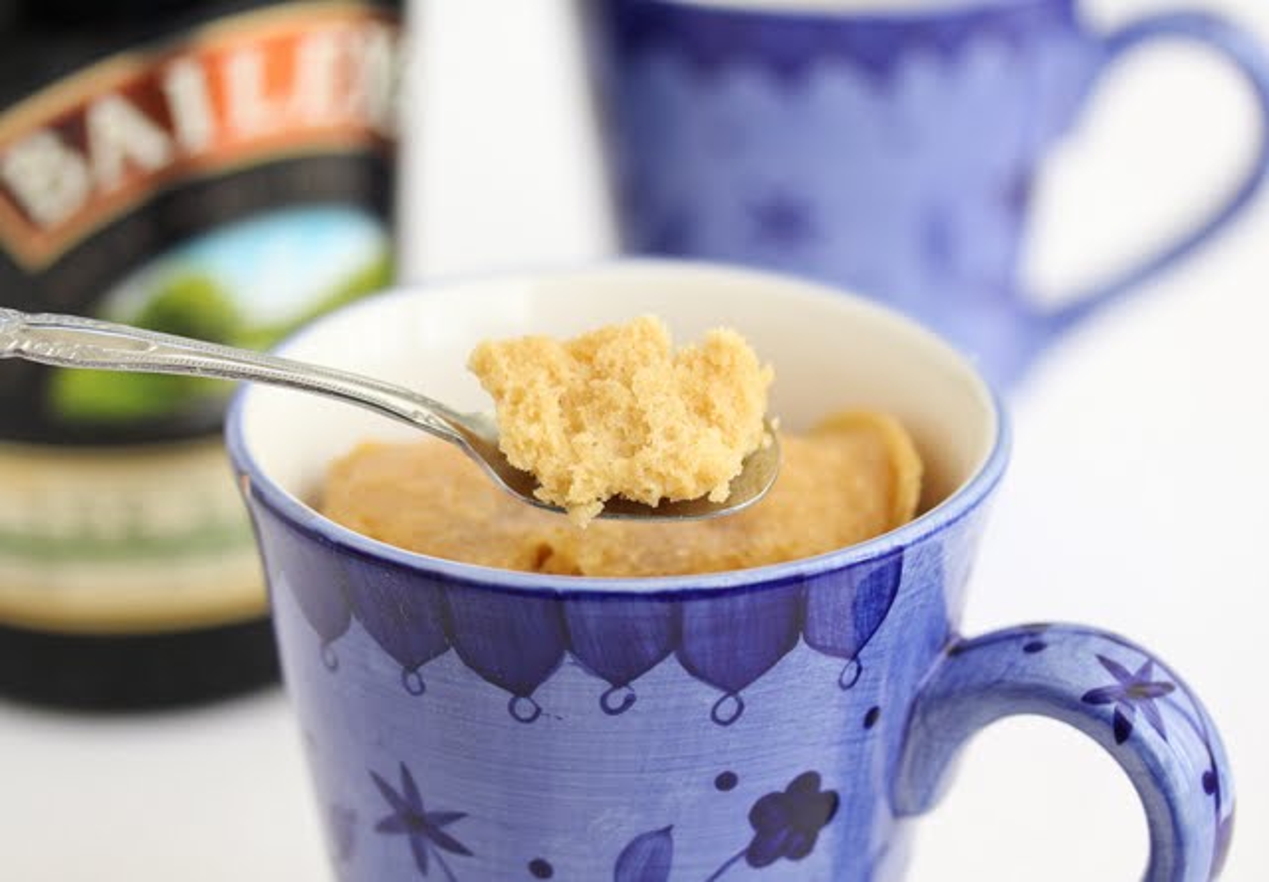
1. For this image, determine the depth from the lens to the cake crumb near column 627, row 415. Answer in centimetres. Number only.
29.1
